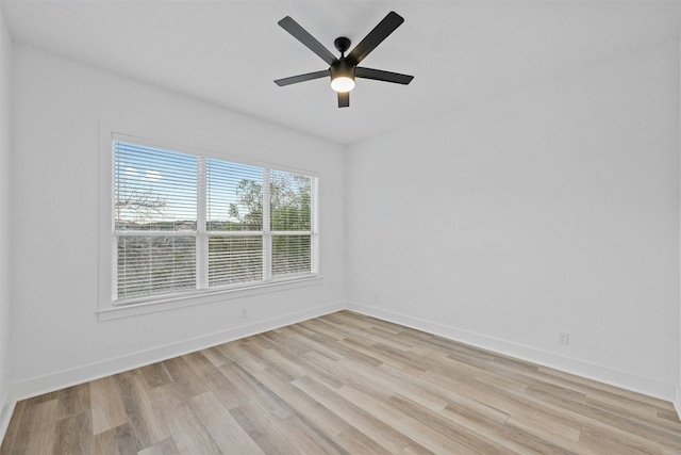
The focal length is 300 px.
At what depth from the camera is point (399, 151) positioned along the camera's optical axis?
14.2 ft

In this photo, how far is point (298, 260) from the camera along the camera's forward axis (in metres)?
4.50

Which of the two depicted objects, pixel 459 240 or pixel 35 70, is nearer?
pixel 35 70

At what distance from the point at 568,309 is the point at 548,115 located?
1.87 m

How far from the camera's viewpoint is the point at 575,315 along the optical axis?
2.82 metres

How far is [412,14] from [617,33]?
1613mm

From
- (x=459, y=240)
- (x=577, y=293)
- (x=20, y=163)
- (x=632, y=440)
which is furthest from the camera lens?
(x=459, y=240)

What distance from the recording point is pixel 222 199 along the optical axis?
362 centimetres

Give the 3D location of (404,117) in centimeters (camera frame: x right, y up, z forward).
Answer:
(84, 142, 392)

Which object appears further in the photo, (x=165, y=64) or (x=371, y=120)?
(x=371, y=120)

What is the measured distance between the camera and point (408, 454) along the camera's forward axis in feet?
5.88

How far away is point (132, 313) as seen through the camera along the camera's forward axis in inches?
114

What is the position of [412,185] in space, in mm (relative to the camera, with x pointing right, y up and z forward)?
(993, 574, 4172)

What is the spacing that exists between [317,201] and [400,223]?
4.35ft

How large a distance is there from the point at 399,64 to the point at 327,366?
9.49 feet

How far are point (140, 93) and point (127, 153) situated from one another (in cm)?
62

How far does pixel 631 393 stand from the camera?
8.07 feet

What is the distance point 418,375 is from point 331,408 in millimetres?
935

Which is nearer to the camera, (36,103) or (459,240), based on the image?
(36,103)

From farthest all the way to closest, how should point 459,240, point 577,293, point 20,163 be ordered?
point 459,240
point 577,293
point 20,163

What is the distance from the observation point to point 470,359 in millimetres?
3102

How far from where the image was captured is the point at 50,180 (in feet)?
8.24

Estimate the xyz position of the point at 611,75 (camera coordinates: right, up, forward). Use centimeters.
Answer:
(236, 132, 262)
